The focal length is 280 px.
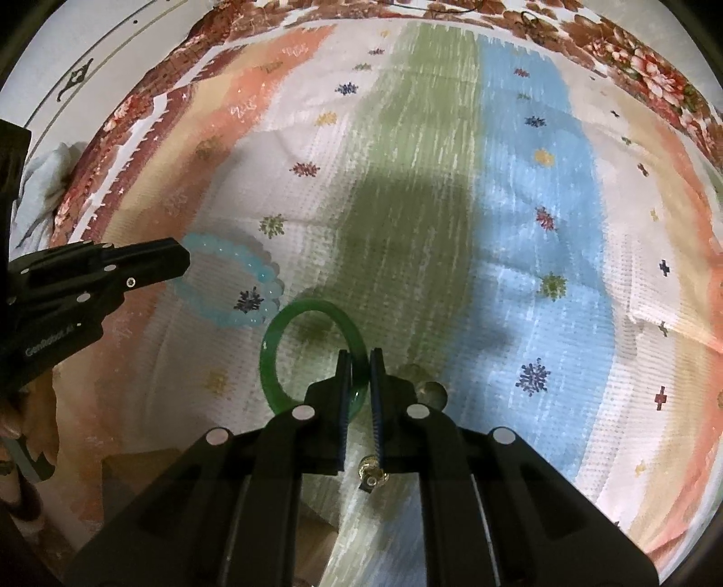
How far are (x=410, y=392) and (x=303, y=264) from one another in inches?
4.48

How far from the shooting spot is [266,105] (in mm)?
241

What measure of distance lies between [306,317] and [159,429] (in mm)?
154

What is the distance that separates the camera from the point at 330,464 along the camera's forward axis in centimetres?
6.6

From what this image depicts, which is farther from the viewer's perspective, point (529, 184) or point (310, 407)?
point (529, 184)

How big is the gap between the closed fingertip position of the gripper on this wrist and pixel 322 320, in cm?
4.7

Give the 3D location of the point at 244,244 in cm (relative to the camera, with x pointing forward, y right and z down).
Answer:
(18.9, -8.6, -3.5)

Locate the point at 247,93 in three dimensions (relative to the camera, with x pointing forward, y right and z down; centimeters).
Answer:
(25.6, -14.0, -24.5)

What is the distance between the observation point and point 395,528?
0.400ft

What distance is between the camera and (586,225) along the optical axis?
0.516ft

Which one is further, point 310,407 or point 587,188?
point 587,188

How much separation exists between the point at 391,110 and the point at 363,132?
39mm

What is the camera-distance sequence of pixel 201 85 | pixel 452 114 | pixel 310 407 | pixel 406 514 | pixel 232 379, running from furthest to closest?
1. pixel 201 85
2. pixel 452 114
3. pixel 232 379
4. pixel 406 514
5. pixel 310 407

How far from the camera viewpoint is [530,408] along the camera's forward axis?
133 millimetres

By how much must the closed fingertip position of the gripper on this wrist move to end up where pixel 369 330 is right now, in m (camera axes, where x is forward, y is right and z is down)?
(0.031, 0.004, -0.014)

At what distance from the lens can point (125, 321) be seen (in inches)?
7.32

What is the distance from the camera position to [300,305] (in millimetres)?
141

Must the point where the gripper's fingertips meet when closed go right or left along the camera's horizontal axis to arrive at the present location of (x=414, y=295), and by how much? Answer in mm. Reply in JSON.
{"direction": "right", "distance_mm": 30}

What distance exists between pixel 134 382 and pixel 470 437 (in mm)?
245

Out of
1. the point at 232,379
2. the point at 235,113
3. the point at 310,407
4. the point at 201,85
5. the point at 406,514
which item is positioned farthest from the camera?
the point at 201,85

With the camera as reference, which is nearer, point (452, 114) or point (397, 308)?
point (397, 308)

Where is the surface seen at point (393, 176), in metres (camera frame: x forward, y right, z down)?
(0.189, 0.023, -0.085)

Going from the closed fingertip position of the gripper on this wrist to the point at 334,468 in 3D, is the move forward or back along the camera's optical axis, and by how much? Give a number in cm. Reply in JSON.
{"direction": "back", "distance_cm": 6.3}

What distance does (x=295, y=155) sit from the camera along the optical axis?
21.0cm

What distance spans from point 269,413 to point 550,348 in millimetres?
178

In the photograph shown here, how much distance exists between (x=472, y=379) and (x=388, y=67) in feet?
1.047

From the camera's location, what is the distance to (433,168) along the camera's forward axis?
0.612ft
